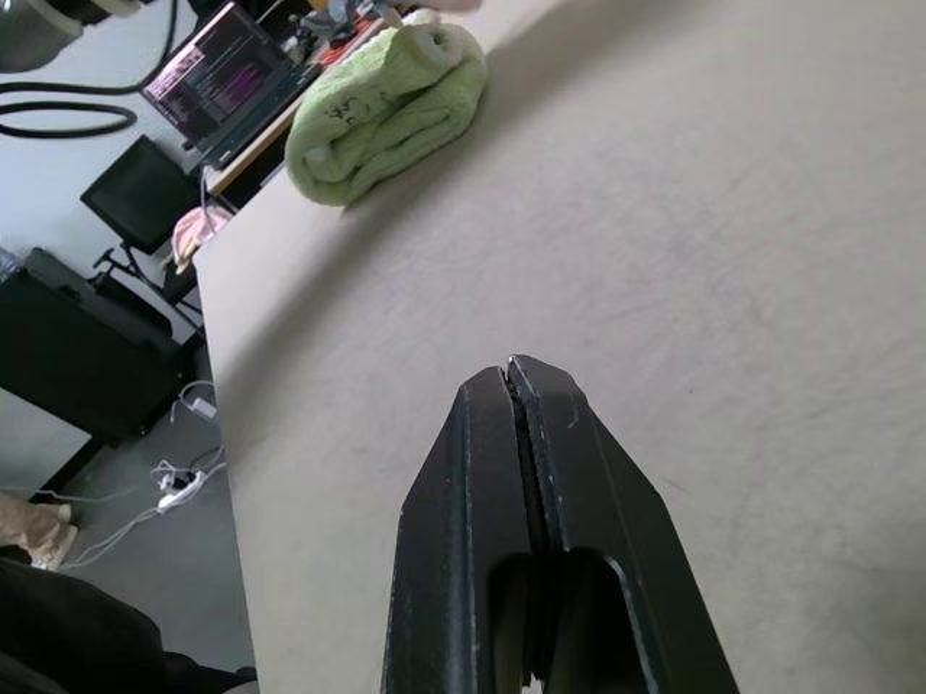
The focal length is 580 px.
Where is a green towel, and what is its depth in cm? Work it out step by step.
Pixel: (387, 107)
Edges: (288, 165), (479, 47)
Apparent size = sqrt((479 - 288)^2 + (165 - 47)^2) = 225 px
Physical size ≈ 15.7 cm
Distance from the camera = focal length * physical size / apparent size = 580 * 15.7 / 225 = 40.5 cm
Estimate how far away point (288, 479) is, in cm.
25.1
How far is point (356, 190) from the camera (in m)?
0.41
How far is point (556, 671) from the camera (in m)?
0.06
